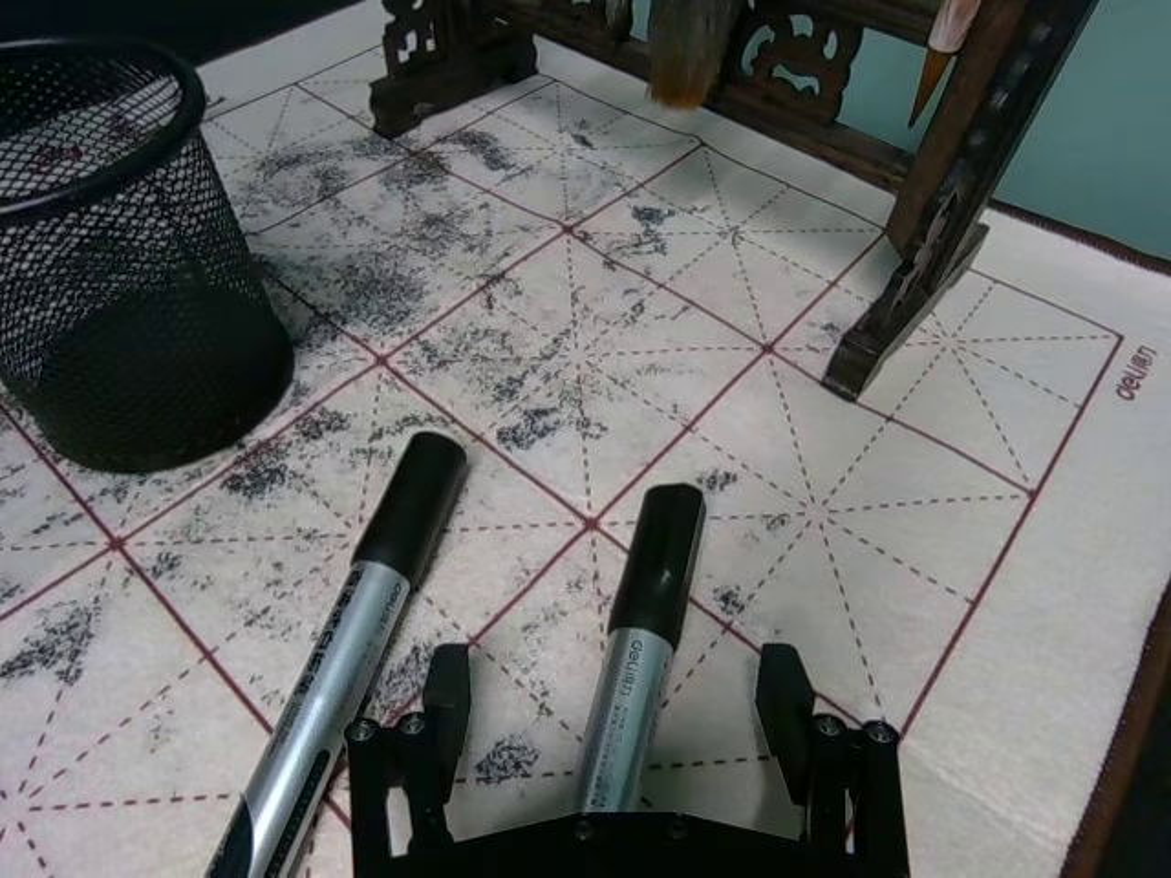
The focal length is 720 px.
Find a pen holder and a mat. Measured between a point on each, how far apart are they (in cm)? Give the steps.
Pen holder: pixel (127, 275), depth ≈ 18.2 cm
Mat: pixel (879, 456), depth ≈ 23.8 cm
Gap in the image plane ≈ 21.9 cm
Depth gap = 23.8 - 18.2 = 5.6 cm
Distance = √(gap in the image plane² + depth gap²) = √(21.9² + 5.6²) = 22.6 cm
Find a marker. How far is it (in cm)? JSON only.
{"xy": [643, 588], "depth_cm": 18.8}
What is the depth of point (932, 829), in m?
0.169
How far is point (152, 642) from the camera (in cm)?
19.4
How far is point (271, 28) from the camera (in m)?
0.429
